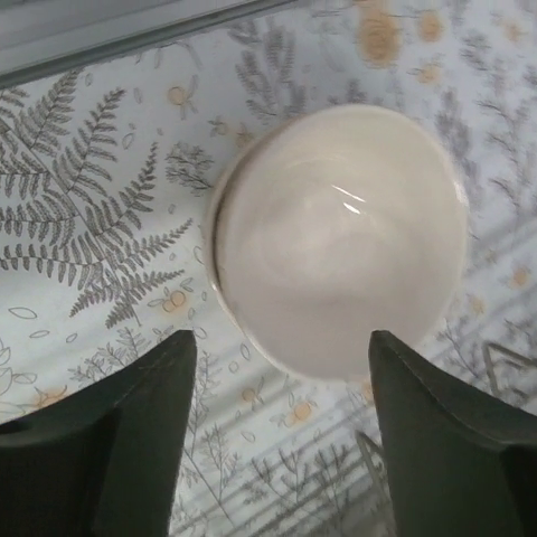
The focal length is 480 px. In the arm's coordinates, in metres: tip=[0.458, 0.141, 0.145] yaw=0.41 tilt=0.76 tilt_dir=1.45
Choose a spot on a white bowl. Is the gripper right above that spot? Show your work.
White bowl: pixel (337, 223)
Spot straight below the gripper: (218, 283)
Error right in the picture ≈ 0.075 m
Error up in the picture ≈ 0.019 m
Picture right, in the arm's axes = (cos(yaw), sin(yaw)) = (cos(0.41), sin(0.41)) = (0.917, 0.399)
Picture up, in the arm's axes = (-sin(yaw), cos(yaw)) = (-0.399, 0.917)
Move = error right × picture right + error up × picture up = 0.075 × (0.917, 0.399) + 0.019 × (-0.399, 0.917) = (0.061, 0.047) m
Goal = tip + move = (0.458, 0.141) + (0.061, 0.047) = (0.519, 0.188) m
Length of the move = √(0.061² + 0.047²) = 0.077 m
Lined up (within 0.02 m)? 0.077 ≥ 0.02, so no
